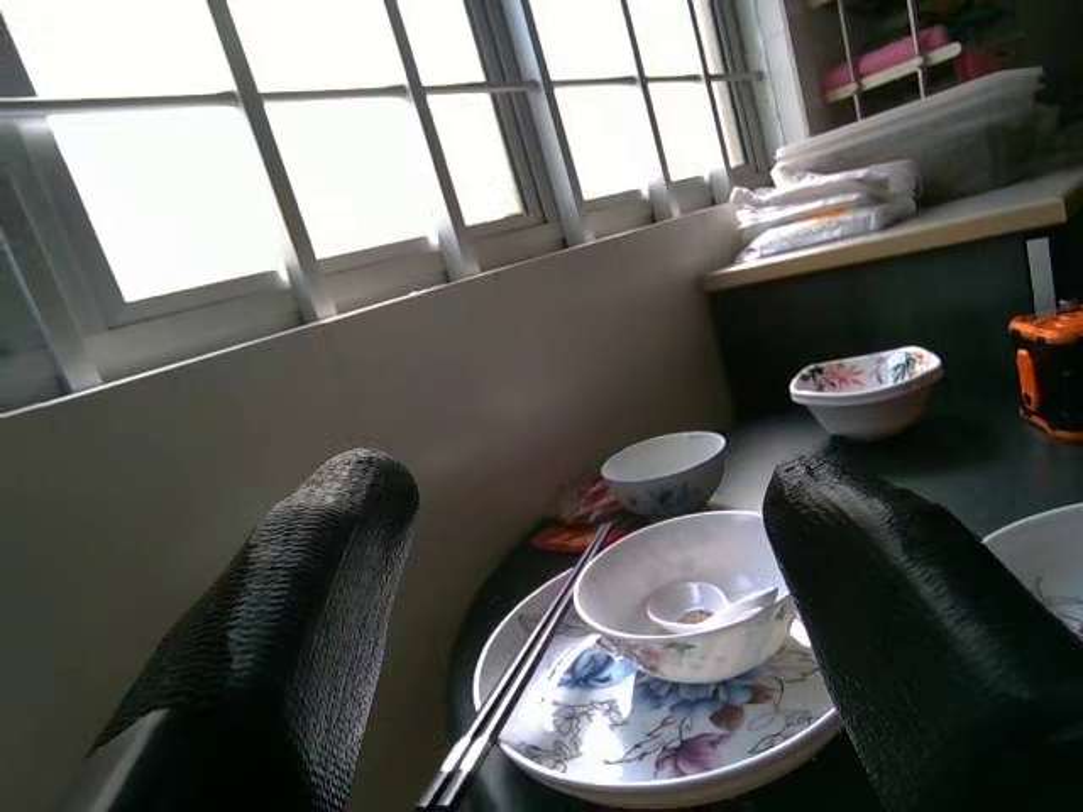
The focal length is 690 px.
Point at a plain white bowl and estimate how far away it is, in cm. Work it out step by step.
Pixel: (682, 472)
Endpoints: (608, 485), (723, 466)
Apparent size = √((723 - 608)² + (485 - 466)²) = 117 px
True size ≈ 9.6 cm
Distance from the camera = focal length × true size / apparent size = 690 × 9.6 / 117 = 56.6 cm
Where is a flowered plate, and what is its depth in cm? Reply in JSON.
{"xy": [611, 735], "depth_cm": 35.3}
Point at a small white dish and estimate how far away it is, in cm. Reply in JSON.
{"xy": [870, 396], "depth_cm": 59.6}
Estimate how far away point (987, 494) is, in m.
0.482
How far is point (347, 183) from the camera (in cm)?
67.6
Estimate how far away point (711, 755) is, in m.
0.318
